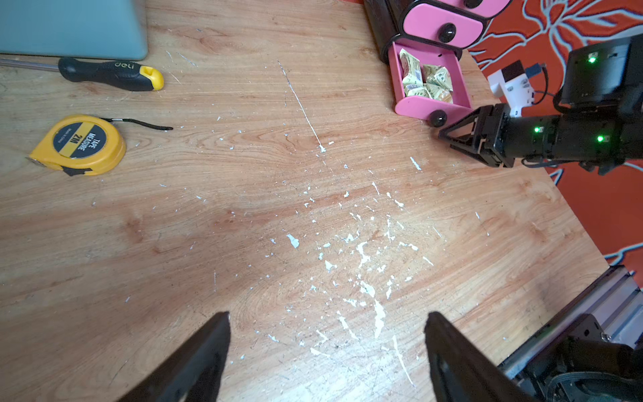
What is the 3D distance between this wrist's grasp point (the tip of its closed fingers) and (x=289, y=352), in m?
0.176

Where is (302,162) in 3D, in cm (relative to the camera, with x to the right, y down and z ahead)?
(-3.2, -4.4, 32.6)

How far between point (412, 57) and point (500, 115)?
0.723ft

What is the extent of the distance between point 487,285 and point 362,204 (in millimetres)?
229

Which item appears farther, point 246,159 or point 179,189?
point 246,159

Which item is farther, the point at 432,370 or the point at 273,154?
the point at 273,154

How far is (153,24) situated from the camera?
33.5 cm

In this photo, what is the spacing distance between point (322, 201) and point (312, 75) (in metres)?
0.226

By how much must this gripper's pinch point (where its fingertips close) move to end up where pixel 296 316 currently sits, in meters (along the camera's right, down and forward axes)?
(-0.031, 0.075, 0.153)

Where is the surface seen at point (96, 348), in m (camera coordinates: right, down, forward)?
(-0.194, 0.122, 0.192)

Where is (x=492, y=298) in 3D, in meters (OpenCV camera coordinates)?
(0.255, 0.147, 0.340)

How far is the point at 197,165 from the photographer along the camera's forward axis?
0.277 m

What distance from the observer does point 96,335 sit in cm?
19.5

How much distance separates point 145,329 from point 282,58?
0.397 meters

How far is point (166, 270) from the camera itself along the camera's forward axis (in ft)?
0.746

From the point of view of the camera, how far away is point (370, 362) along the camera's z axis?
0.254 metres

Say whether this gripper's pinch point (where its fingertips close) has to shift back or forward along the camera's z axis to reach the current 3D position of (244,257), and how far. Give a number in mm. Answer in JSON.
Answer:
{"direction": "forward", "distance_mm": 159}

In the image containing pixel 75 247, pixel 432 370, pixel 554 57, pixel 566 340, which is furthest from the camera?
pixel 554 57

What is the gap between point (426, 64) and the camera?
19.20 inches

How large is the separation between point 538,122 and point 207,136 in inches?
17.60

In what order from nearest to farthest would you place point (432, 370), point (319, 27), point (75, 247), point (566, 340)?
1. point (432, 370)
2. point (75, 247)
3. point (566, 340)
4. point (319, 27)

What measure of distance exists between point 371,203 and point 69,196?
345 millimetres

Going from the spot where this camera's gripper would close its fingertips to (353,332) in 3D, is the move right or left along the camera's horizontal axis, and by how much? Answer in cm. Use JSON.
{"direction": "right", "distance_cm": 3.4}

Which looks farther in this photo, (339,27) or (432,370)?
(339,27)

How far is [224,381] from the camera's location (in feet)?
0.686

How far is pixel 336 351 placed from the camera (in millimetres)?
247

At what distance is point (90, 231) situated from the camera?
0.220m
